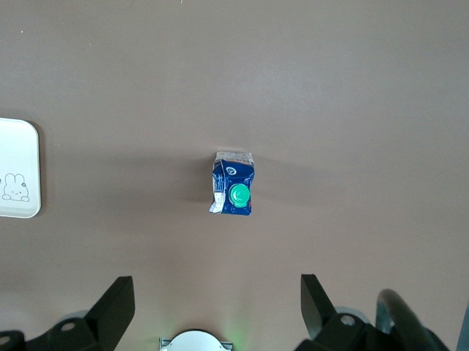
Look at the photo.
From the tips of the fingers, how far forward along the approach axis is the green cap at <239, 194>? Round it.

27 centimetres.

